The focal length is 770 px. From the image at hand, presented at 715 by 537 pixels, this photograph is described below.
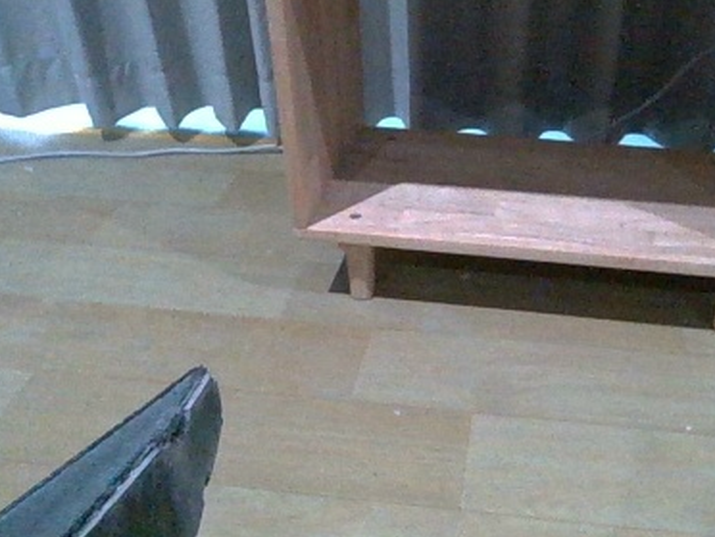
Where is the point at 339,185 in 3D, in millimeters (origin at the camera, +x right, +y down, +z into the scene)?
(-21, -106, 990)

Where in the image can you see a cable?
(70, 154)

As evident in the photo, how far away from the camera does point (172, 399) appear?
0.305ft

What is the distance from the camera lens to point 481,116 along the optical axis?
1073mm

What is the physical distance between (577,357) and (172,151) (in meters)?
0.705

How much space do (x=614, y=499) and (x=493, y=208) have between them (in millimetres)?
371

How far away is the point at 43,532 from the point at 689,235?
2.916 feet

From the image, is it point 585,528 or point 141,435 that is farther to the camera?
point 585,528

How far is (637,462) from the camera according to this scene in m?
0.748

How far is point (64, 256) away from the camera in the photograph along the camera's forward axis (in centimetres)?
106.0

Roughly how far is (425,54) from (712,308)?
1.669 ft

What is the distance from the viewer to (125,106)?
123.0cm

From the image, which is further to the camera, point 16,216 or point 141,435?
point 16,216

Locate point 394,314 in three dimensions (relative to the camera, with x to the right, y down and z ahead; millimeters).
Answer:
(48, 56, 953)

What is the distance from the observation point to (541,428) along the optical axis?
79.5 centimetres

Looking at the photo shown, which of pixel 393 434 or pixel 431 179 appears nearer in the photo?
pixel 393 434

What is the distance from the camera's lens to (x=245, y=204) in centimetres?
112.4

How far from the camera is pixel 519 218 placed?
0.910 metres
